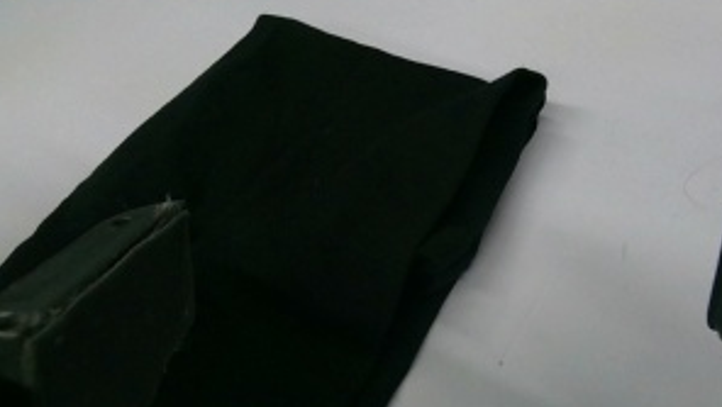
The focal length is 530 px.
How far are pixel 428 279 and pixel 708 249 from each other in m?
0.097

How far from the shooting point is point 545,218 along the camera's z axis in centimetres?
20.2

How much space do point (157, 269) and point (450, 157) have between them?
0.457 ft

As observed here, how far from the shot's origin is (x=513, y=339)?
0.583 ft

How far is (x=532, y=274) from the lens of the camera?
7.46 inches

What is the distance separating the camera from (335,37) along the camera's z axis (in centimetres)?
28.0

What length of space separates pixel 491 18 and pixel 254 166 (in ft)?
0.507

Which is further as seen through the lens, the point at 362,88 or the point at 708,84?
the point at 362,88

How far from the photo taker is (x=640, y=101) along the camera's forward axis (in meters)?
0.223

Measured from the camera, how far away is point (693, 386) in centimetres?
15.2

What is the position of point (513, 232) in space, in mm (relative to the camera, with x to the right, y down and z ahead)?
(59, 11, 203)

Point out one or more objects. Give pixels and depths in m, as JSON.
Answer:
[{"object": "strip", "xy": [330, 205], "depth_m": 0.223}]

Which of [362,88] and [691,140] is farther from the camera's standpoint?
[362,88]

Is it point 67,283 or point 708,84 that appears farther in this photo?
point 708,84

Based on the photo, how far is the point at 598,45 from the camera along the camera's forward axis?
252 millimetres

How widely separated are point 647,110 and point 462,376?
0.458 feet

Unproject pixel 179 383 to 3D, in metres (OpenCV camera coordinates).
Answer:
(-0.065, 0.065, 0.199)

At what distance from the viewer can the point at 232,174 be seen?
0.262 m
